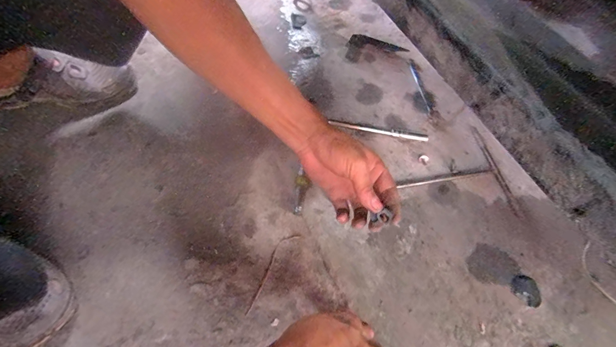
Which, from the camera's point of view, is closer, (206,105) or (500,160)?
(500,160)

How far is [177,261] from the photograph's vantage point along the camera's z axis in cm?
44.3

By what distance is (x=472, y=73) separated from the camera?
190mm

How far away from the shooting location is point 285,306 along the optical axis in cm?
41.7

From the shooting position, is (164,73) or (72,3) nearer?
(72,3)

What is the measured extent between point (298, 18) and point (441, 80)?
341 millimetres

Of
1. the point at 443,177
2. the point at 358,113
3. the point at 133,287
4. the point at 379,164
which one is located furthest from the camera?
the point at 358,113

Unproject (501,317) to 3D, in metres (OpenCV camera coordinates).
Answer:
(0.261, 0.194, 0.414)

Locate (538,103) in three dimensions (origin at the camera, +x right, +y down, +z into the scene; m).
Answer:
(0.125, -0.038, 0.166)

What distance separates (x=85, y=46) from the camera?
48.5cm

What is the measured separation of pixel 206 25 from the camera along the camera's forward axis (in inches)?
12.29

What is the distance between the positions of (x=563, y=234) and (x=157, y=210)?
628 millimetres

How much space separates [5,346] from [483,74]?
57.8cm

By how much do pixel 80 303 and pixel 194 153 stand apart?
0.267 meters

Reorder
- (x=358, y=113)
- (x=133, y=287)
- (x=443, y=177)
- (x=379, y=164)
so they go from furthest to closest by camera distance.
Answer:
1. (x=358, y=113)
2. (x=443, y=177)
3. (x=133, y=287)
4. (x=379, y=164)

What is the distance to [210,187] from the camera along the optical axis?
1.645 feet

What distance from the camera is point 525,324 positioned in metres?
0.413

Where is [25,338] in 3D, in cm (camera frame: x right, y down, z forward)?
(-34.0, 19.8, 36.9)

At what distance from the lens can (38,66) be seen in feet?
1.688

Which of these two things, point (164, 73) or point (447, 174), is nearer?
point (447, 174)

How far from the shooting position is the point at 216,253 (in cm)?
45.0

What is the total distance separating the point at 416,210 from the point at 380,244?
0.083 metres

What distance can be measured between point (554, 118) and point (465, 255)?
345 millimetres
